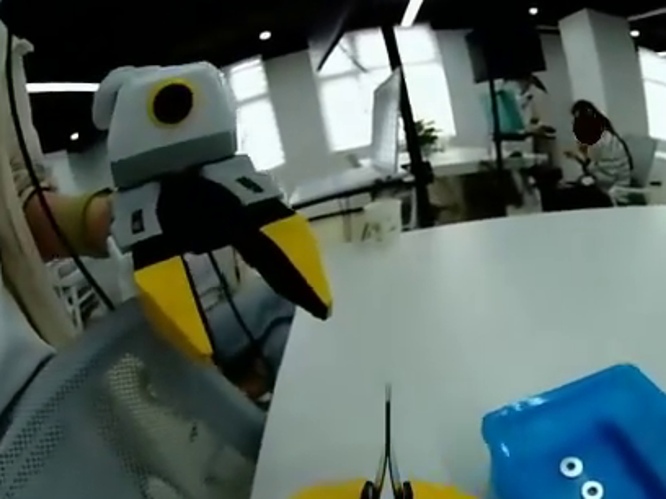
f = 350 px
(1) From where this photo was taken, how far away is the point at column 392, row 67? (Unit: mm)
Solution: 788
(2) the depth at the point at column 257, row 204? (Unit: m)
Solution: 0.160
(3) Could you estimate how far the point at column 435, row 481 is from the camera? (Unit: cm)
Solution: 17.8
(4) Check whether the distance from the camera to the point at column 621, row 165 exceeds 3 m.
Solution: no
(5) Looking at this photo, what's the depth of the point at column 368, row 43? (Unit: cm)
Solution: 376.6
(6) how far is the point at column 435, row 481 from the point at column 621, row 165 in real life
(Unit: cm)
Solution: 211.3
